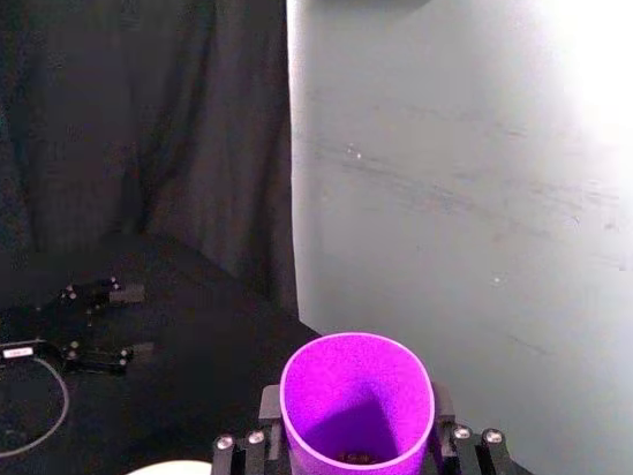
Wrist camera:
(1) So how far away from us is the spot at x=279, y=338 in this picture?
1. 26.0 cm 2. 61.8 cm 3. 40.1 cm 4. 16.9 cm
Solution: 2
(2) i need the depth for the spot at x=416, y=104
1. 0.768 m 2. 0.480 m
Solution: 1
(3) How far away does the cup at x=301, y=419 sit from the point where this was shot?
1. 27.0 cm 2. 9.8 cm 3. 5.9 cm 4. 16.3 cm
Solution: 4
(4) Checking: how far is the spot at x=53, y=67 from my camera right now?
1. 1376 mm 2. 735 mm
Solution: 2
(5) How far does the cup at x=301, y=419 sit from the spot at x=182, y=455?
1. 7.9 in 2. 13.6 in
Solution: 2
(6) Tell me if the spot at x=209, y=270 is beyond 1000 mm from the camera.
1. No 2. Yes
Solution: 1
